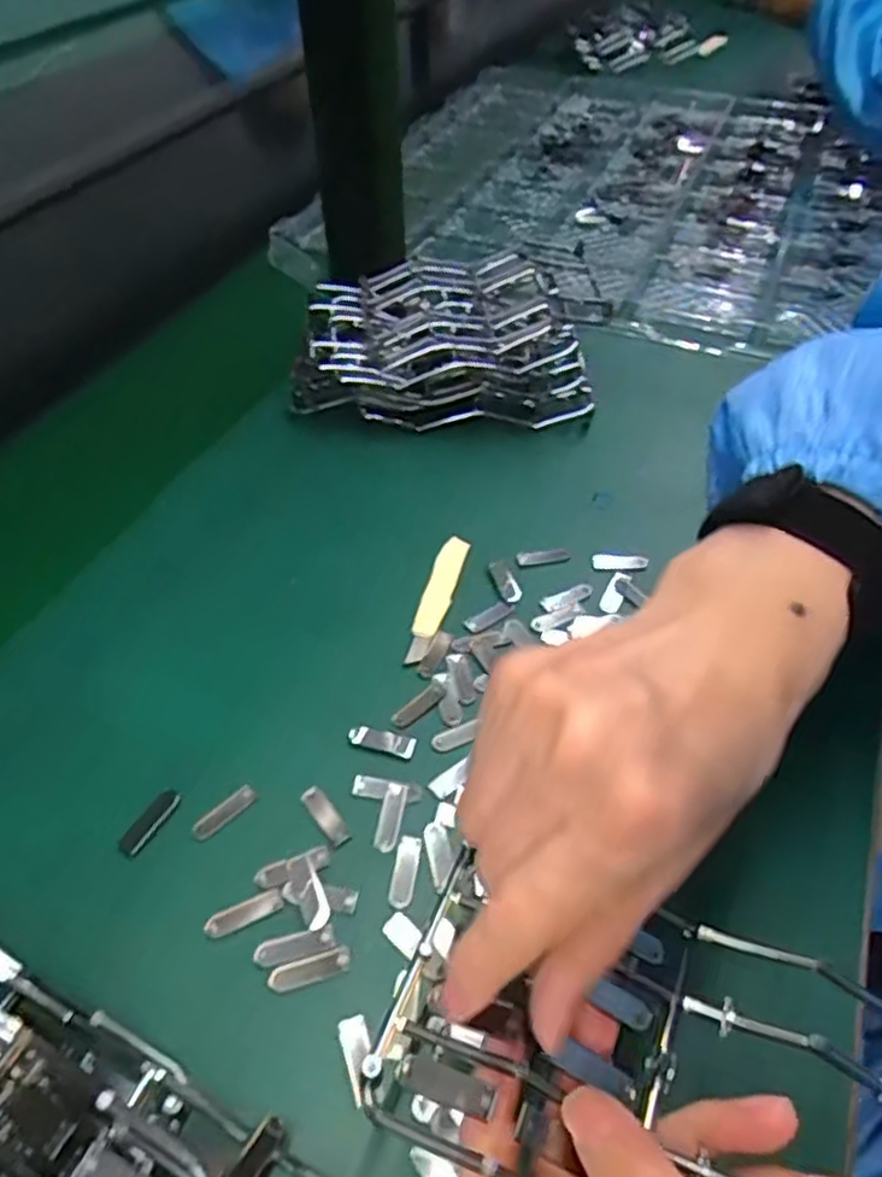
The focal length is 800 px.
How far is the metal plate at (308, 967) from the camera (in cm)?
28.1
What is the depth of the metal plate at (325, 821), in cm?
31.9
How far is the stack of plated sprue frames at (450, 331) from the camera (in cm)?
51.2
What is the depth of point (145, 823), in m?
0.316
